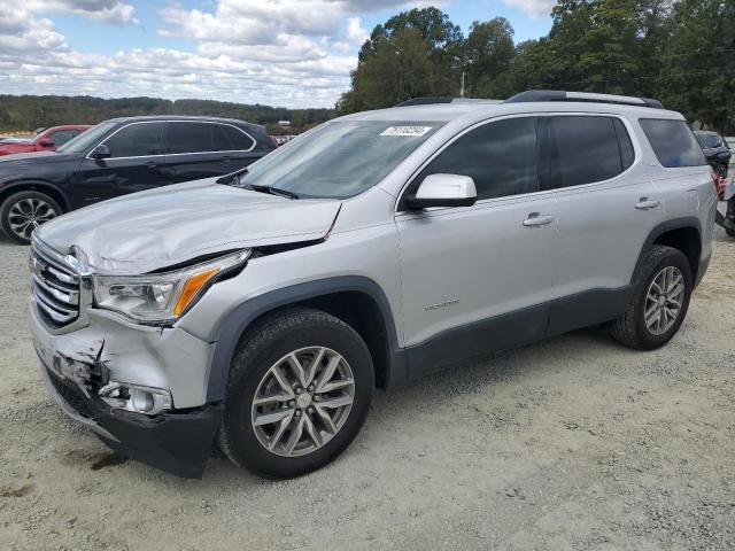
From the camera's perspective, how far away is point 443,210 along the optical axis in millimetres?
3348

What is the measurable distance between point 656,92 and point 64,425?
185 feet

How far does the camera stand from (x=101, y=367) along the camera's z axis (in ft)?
8.63

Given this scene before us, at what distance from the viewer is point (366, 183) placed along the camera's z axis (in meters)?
3.29

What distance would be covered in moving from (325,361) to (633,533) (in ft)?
5.04

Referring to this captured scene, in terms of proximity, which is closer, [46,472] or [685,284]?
[46,472]

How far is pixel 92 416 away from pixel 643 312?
3732 mm

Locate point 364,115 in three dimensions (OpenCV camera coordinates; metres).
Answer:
(-0.02, -1.08, 4.20)

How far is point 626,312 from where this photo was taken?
4547 millimetres

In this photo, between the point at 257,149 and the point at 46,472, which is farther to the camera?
the point at 257,149

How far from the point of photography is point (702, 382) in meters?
4.21

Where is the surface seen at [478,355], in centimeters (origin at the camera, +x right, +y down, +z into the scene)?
(65, 47, 366)

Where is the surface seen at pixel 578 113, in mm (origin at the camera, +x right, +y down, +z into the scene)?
(1415, -1091, 4184)

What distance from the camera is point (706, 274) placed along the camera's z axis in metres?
7.34

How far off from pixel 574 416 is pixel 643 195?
170cm

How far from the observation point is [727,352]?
4766mm

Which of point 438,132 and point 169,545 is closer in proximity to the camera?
point 169,545

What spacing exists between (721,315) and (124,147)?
758 centimetres

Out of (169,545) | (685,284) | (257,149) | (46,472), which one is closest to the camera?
(169,545)

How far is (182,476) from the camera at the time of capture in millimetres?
2734

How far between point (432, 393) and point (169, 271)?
203cm

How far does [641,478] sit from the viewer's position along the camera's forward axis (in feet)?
10.0

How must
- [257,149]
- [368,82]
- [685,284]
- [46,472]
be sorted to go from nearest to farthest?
[46,472] → [685,284] → [257,149] → [368,82]
